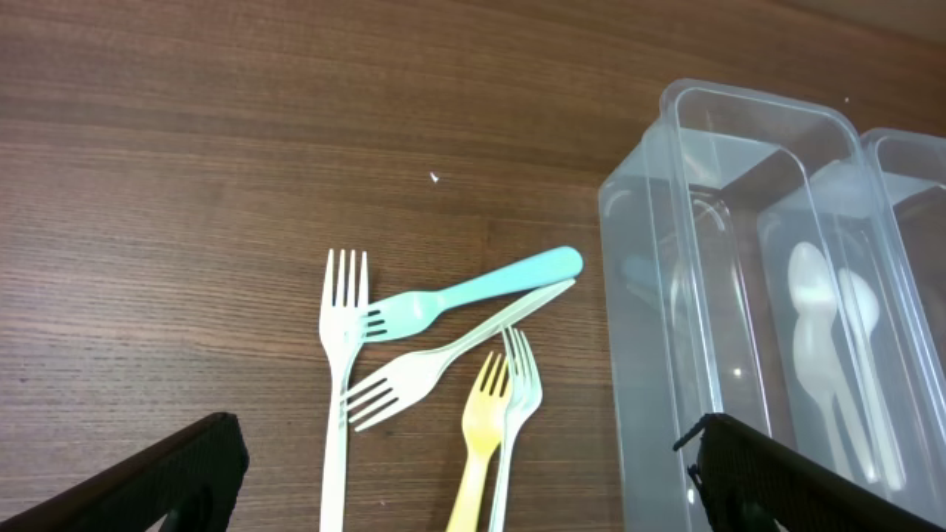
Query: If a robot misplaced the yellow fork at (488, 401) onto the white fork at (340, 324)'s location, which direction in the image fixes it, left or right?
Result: right
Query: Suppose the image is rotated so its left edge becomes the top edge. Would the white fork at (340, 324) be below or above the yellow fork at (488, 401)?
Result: above
